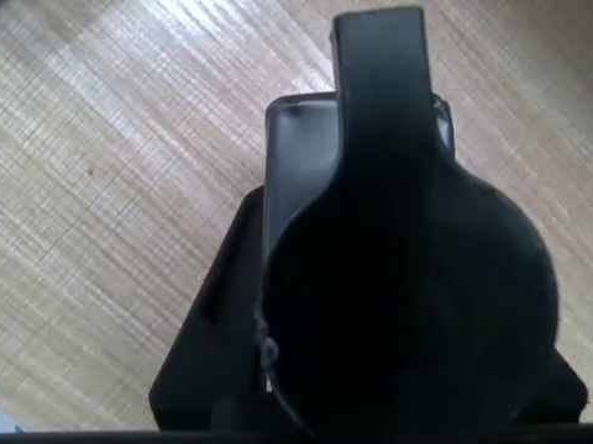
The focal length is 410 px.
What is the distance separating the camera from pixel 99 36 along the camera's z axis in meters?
0.150

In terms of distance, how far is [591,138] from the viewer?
0.179 metres

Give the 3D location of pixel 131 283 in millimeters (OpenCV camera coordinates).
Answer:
(-66, 24, 161)

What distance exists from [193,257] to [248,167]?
4.3cm

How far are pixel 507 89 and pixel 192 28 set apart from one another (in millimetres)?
133

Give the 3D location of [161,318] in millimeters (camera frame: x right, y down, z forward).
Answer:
(-55, 39, 164)

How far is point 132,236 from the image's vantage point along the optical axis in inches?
6.26

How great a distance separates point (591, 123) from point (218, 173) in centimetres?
16.7

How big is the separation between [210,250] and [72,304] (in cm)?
5.8

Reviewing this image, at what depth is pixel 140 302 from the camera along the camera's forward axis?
0.162 meters

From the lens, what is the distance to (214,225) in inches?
6.39

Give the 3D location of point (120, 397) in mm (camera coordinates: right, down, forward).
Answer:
(-73, 73, 166)

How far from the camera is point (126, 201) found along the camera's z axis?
157 mm

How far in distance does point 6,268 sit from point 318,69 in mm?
145

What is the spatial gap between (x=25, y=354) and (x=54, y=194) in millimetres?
66

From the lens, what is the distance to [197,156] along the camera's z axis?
0.159m

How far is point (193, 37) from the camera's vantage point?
0.154m

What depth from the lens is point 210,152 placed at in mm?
159
